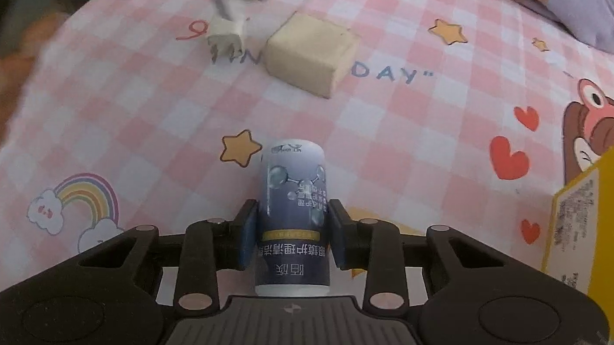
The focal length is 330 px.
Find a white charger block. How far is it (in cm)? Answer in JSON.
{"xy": [312, 52], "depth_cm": 19.9}
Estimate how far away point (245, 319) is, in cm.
5.3
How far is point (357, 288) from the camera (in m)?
0.140
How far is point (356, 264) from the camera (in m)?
0.092
